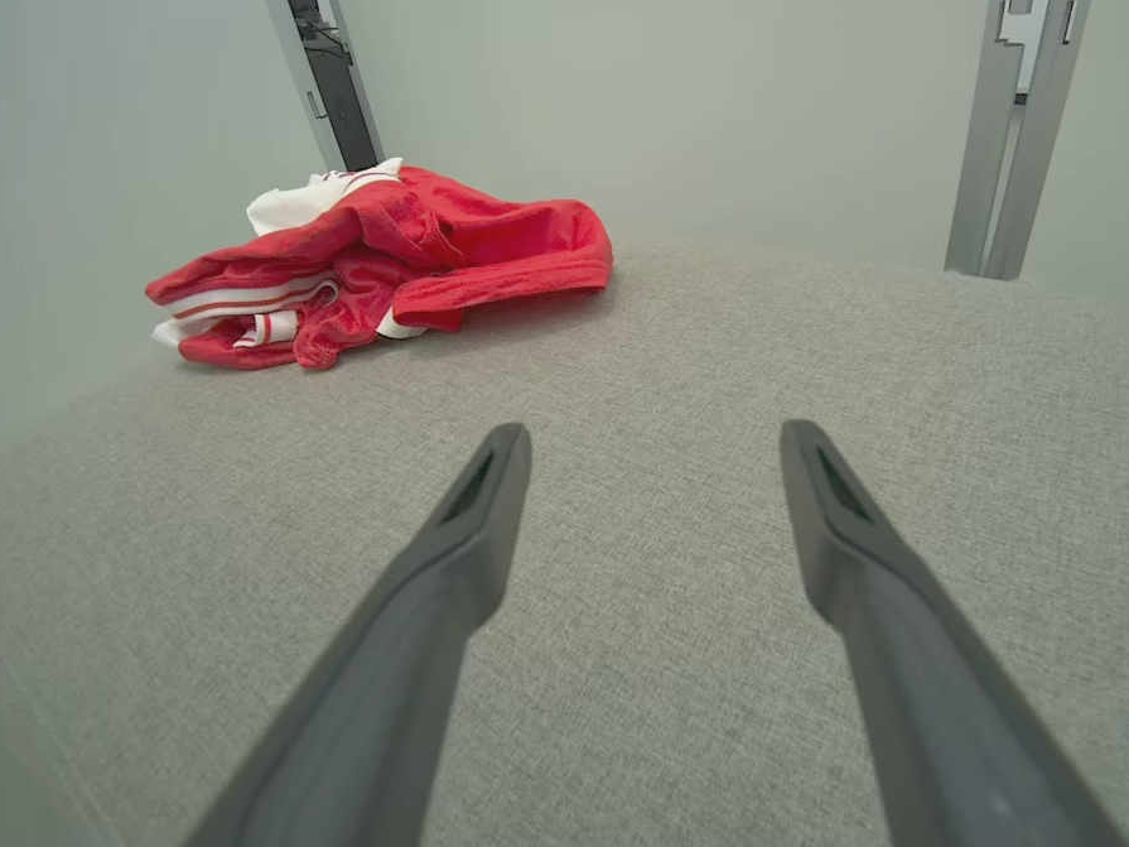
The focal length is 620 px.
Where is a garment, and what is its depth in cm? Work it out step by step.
Pixel: (387, 249)
Edges: (172, 314), (565, 201)
Size in the image = √((565 - 172)² + (314 - 201)²) = 409 px
Actual size ≈ 26.4 cm
Distance from the camera = focal length × actual size / size in the image = 620 × 26.4 / 409 = 40.0 cm
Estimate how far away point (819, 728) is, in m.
0.18
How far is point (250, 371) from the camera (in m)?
0.40
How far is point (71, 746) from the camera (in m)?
0.22
